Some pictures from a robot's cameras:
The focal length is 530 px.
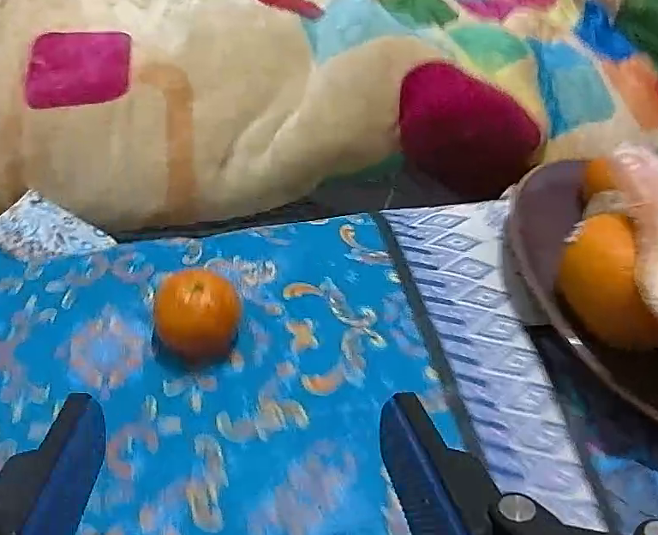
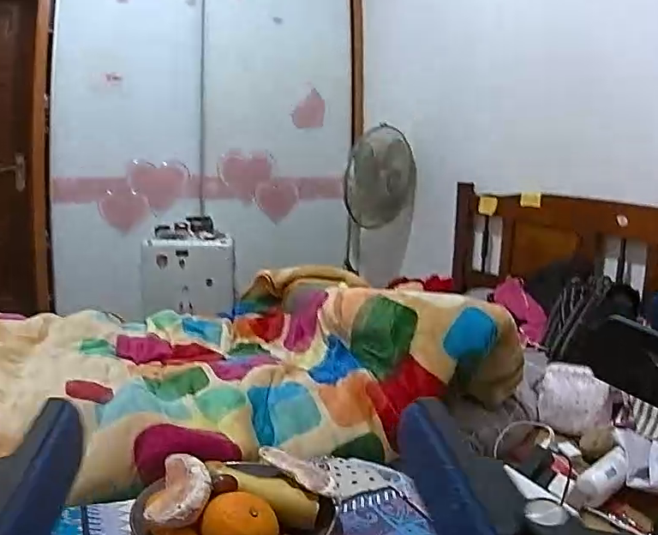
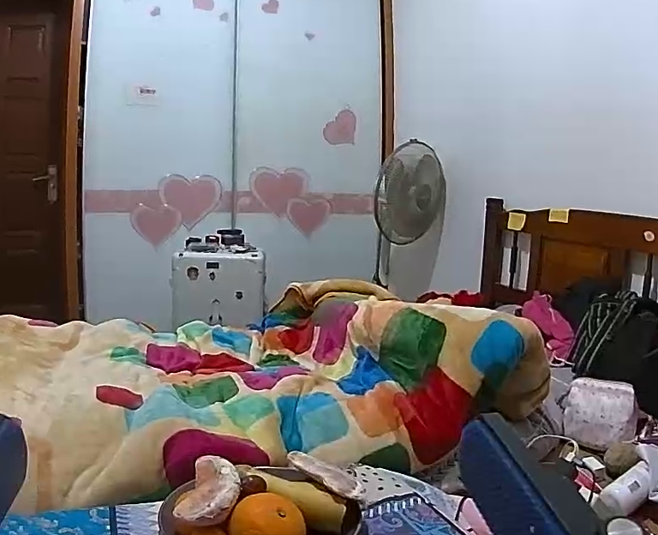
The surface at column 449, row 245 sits 2.25 meters from the camera.
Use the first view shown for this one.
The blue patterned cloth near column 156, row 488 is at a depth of 0.15 meters.
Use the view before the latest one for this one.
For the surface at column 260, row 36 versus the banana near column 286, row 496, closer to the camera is the banana near column 286, row 496.
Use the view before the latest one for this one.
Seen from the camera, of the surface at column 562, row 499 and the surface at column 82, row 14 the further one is the surface at column 82, row 14.
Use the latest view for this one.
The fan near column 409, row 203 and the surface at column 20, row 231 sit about 2.00 meters from each other.
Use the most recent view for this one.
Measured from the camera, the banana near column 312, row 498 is 0.45 meters away.
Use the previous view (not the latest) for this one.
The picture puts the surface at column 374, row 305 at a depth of 1.03 meters.
